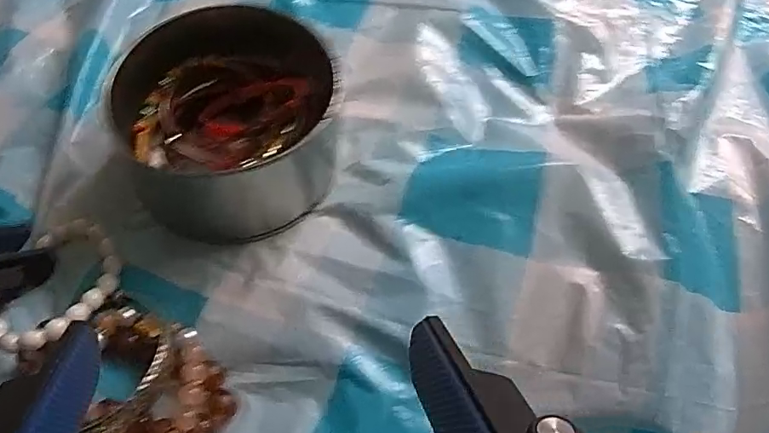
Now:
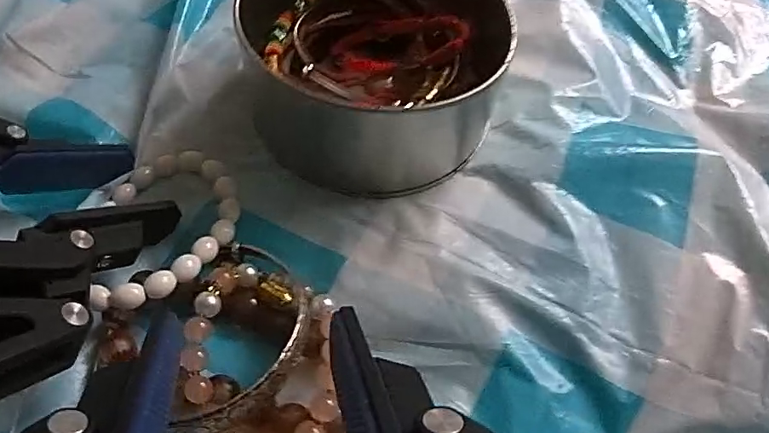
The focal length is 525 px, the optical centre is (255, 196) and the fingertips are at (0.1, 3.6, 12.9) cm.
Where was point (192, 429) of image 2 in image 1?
out of view
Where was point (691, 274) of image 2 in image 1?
[536, 281]
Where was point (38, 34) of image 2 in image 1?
out of view
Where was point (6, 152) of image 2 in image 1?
out of view
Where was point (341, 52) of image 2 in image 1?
[204, 120]
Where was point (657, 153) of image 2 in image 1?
[502, 173]
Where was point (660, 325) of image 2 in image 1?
[504, 330]
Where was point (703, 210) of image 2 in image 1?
[550, 219]
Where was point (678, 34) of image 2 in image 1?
[540, 52]
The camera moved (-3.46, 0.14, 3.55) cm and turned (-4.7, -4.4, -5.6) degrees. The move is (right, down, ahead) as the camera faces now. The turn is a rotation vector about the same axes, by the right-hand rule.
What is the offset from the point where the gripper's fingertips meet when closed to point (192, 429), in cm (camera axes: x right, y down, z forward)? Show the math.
Match in image 1: out of view, so can't triangulate
Estimated depth ≈ 13.2 cm
Right of the camera ≈ -1.7 cm
Down from the camera ≈ 6.3 cm
From the fingertips = (right, down, depth) - fingertips = (-1.7, 6.3, 13.2) - (0.1, 3.6, 12.9) = (-1.8, 2.7, 0.3) cm
Is that point where the fingertips would close? no
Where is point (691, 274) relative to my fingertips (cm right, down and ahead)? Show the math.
Match in image 1: (536, 281)
Lens distortion: too large to triangulate
Estimated depth ≈ 13.3 cm
Right of the camera ≈ 15.1 cm
Down from the camera ≈ 2.7 cm
From the fingertips = (right, down, depth) - fingertips = (15.1, 2.7, 13.3) - (0.1, 3.6, 12.9) = (15.0, -0.9, 0.4) cm
Is that point where the fingertips would close? no
